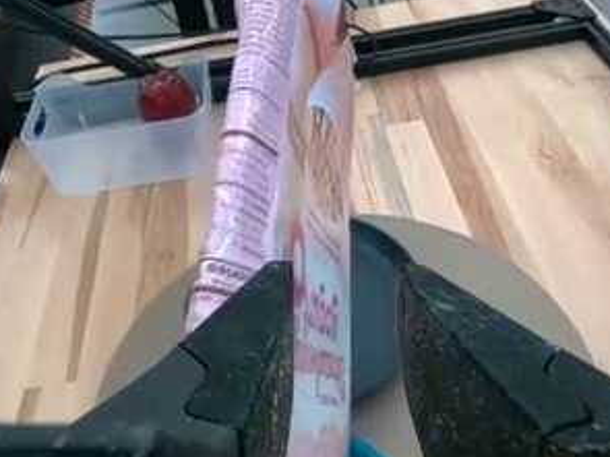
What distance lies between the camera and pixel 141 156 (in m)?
0.71

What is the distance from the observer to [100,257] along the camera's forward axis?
0.67m

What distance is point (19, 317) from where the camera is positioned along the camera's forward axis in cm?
62.0

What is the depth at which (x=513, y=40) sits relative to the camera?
838 mm

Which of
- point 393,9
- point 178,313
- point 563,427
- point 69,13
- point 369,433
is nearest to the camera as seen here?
point 563,427

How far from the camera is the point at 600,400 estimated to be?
0.211 ft

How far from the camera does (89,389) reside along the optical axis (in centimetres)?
55.3

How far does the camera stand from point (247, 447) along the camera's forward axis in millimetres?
66

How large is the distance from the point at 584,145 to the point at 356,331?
332 millimetres

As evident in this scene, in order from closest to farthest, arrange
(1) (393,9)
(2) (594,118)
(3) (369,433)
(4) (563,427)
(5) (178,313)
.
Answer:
1. (4) (563,427)
2. (3) (369,433)
3. (5) (178,313)
4. (2) (594,118)
5. (1) (393,9)

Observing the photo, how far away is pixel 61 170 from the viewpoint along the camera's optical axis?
72.4 centimetres

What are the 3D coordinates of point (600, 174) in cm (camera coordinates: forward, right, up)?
(66.0, 28.7, 5.3)

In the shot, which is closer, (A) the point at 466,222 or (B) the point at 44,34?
(A) the point at 466,222

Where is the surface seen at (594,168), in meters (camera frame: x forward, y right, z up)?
(0.669, 0.285, 0.060)

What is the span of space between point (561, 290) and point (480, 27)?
0.44 m

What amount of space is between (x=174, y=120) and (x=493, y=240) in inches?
13.15

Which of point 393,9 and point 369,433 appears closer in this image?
point 369,433

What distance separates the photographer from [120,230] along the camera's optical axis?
2.262 ft

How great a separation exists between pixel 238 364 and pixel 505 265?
0.55m

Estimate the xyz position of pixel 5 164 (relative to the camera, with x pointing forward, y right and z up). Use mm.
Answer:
(807, -367, 79)

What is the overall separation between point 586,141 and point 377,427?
1.277ft

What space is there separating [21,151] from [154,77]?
0.22 meters
